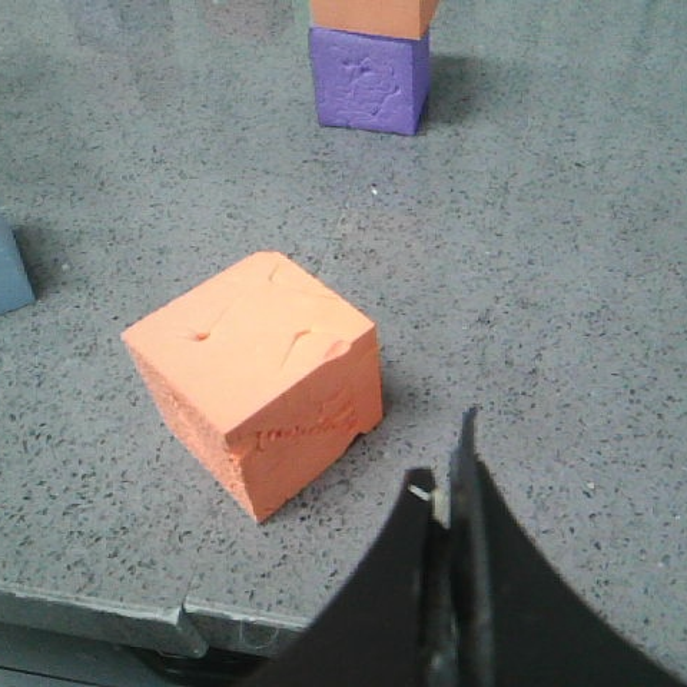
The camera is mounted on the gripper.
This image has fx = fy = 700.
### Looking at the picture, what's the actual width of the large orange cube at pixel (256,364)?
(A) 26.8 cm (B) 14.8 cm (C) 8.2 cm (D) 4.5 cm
(C) 8.2 cm

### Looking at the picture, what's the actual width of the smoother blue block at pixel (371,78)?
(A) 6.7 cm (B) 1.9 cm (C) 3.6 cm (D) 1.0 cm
(A) 6.7 cm

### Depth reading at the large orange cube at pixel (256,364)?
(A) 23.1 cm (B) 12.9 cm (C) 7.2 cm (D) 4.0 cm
(A) 23.1 cm

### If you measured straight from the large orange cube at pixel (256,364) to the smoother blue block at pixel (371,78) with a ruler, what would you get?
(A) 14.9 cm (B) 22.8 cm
(B) 22.8 cm

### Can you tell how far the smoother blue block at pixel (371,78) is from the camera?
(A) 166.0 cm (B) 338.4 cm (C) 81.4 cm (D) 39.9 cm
(D) 39.9 cm

